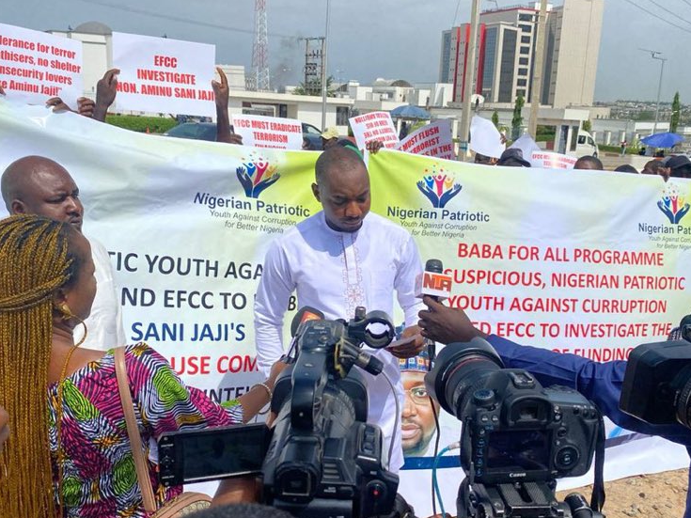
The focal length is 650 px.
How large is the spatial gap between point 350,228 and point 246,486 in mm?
1927

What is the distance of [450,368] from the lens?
1539 millimetres

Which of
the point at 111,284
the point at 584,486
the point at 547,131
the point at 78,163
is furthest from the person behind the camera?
the point at 547,131

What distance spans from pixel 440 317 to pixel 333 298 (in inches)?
40.7

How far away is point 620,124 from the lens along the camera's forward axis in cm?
6923

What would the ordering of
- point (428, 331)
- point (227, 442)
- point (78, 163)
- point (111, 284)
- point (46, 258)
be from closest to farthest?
1. point (227, 442)
2. point (46, 258)
3. point (428, 331)
4. point (111, 284)
5. point (78, 163)

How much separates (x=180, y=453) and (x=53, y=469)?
0.68m

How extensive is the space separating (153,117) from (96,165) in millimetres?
29296

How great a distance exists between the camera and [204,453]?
1.12 metres

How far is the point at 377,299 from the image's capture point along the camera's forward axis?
3.02m

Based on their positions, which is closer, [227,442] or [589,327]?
[227,442]

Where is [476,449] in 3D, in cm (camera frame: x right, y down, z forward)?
(25, 37, 123)

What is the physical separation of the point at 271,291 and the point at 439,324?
1223mm

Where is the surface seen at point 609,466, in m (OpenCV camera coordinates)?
(1.71, 1.35, 4.13)

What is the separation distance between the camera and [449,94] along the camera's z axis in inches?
2629

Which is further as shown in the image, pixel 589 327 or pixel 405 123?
pixel 405 123

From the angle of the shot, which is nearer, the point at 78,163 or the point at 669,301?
the point at 78,163

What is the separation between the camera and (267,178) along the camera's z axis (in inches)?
137

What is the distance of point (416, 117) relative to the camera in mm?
26347

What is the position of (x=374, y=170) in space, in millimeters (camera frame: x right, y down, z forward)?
(169, -509, 3771)

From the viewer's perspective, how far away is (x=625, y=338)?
4.24 meters

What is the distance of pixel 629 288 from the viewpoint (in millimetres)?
4239

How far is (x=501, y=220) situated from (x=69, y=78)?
267 centimetres
